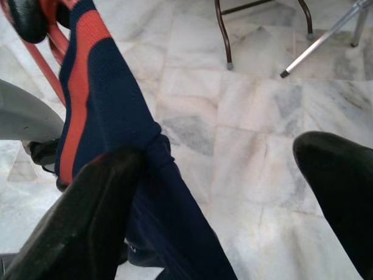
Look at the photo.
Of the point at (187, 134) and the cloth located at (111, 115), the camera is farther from the point at (187, 134).
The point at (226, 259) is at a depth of one hundred millimetres.
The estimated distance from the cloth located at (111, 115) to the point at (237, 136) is eight hundred seventy-six millimetres.
